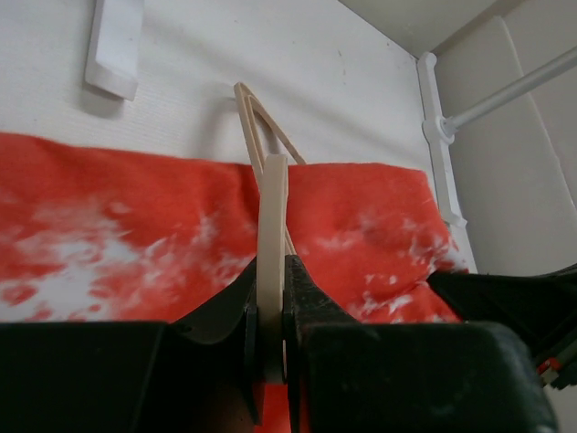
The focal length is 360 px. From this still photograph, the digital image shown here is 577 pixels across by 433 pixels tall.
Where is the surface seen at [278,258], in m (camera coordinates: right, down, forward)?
(-0.003, 0.012, 0.099)

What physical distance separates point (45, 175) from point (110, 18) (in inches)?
5.75

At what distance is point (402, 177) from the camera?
27.8 centimetres

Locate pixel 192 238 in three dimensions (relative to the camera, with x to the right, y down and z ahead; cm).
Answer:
(-6.2, 1.4, 23.0)

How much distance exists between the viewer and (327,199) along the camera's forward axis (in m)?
0.26

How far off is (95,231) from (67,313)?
1.82 inches

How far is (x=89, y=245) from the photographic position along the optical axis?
7.86 inches

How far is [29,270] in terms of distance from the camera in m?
0.18

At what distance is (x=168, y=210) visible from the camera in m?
0.23

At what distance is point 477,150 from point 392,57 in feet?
0.78

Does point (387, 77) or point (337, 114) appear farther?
point (387, 77)

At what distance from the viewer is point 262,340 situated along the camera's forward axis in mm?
97

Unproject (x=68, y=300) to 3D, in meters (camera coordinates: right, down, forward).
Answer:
(-0.118, 0.045, 0.190)

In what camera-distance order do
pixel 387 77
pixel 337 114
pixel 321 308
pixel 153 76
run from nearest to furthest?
pixel 321 308 < pixel 153 76 < pixel 337 114 < pixel 387 77

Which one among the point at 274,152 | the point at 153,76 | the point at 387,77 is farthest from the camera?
the point at 387,77

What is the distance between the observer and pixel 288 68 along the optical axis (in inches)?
16.71

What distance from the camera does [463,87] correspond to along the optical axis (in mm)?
709

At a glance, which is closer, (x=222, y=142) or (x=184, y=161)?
(x=184, y=161)

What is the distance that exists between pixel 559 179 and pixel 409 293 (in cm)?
47.7

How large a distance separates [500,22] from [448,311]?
2.173ft

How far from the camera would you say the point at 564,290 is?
9.11 inches

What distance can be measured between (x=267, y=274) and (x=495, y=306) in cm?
22.4

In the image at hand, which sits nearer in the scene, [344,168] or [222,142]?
[344,168]
